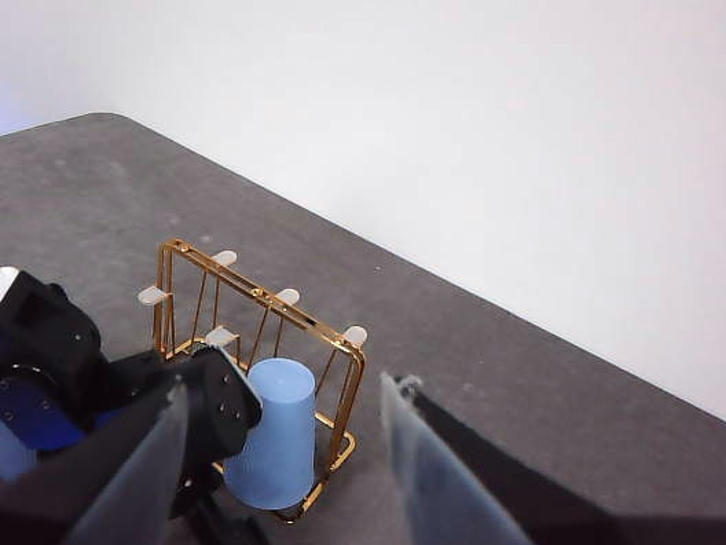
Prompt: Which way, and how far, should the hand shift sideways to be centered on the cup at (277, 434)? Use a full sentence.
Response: Measured sideways from the fingers, the position of the cup at (277, 434) is 0.016 m to the left.

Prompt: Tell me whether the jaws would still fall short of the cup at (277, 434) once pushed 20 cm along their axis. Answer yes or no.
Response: yes

